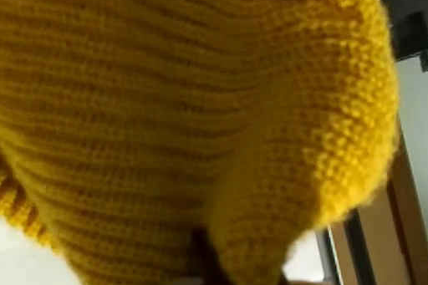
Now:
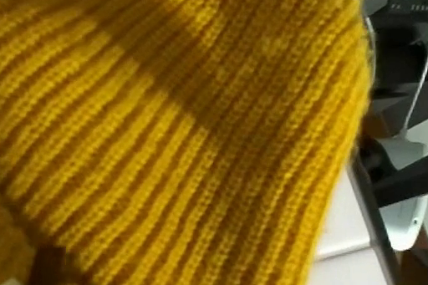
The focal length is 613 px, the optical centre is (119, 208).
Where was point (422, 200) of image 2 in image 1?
hidden
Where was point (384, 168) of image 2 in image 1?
hidden
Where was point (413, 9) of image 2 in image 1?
out of view
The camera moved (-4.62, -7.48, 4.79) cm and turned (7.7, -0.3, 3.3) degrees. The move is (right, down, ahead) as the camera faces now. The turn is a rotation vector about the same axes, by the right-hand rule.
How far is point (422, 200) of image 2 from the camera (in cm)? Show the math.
Same point in image 1: hidden, so can't triangulate
Depth ≈ 83.5 cm
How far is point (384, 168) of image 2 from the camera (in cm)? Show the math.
Same point in image 1: hidden, so can't triangulate
Depth ≈ 84.2 cm
